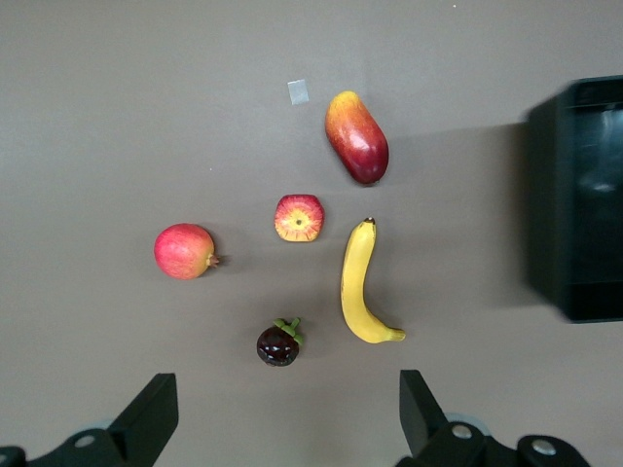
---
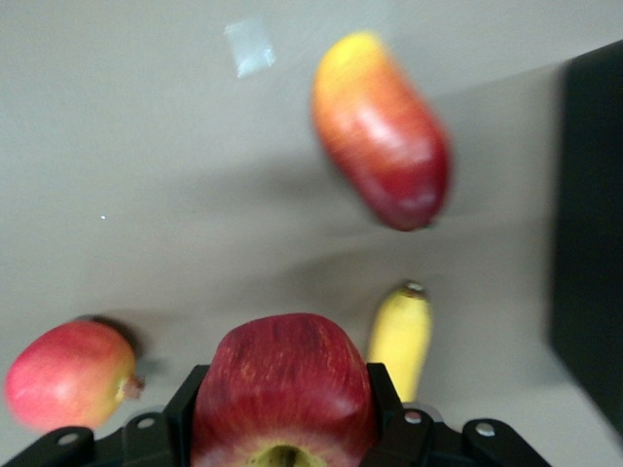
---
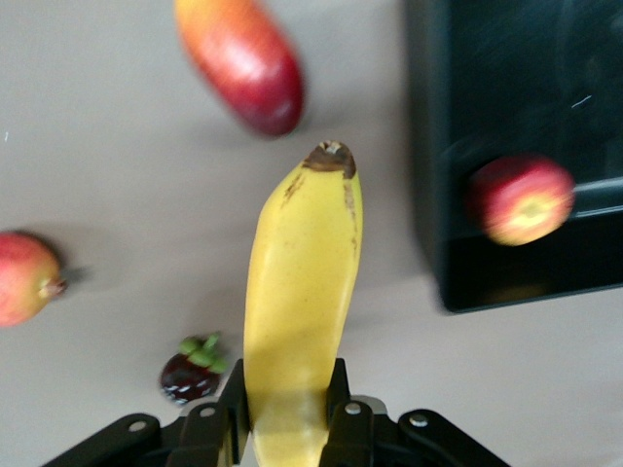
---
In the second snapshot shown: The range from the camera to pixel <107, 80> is 249 mm.
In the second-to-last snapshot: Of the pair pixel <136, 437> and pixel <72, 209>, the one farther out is pixel <72, 209>.
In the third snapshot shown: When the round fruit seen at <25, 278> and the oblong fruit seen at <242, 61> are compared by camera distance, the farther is the round fruit.
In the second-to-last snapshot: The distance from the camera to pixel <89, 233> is 283 mm.
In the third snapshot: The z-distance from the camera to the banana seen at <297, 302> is 120 mm.
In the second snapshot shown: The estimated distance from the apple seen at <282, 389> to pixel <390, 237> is 183 mm.
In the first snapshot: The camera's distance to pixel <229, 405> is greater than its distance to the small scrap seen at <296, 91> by 100 mm.
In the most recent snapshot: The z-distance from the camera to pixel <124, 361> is 418 mm.
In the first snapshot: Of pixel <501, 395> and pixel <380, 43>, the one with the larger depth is pixel <501, 395>.
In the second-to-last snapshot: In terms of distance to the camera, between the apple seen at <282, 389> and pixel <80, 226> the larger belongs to pixel <80, 226>.
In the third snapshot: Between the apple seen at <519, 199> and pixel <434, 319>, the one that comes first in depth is the apple seen at <519, 199>.
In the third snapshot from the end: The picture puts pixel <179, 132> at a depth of 528 mm.
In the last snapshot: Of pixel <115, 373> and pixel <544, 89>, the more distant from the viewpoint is pixel <115, 373>.
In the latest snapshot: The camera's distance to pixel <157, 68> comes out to 290 mm.
